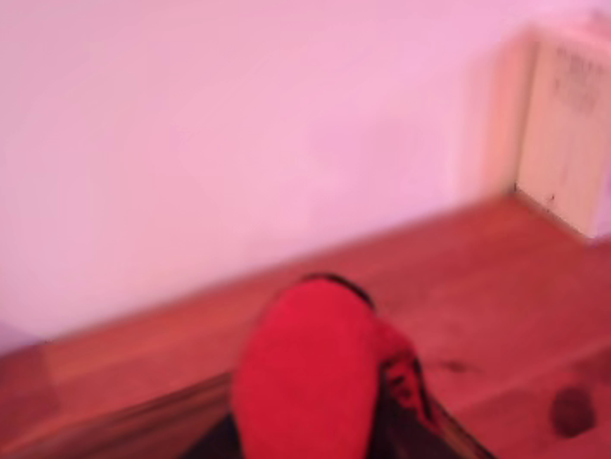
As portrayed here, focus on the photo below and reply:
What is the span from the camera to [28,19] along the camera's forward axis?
42.2cm

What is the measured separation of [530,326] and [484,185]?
0.518ft

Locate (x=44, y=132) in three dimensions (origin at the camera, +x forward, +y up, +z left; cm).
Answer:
(45.8, 5.8, 15.5)

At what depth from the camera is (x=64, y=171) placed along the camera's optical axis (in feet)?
1.56

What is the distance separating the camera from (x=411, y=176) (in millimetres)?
611

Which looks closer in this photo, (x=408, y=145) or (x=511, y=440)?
(x=511, y=440)

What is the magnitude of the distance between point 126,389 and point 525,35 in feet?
1.26

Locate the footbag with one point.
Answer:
(304, 425)

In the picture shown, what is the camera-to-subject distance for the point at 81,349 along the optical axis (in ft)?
1.73

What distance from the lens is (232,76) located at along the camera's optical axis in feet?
1.62

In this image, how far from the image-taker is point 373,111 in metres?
0.56

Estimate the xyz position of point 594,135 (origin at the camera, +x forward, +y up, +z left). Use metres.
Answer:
(0.574, 0.068, -0.210)

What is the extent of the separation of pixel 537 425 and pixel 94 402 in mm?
270

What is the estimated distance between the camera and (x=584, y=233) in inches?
24.29

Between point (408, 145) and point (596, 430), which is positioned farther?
point (408, 145)

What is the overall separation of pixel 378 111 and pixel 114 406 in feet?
0.89

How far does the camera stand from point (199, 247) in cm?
55.4
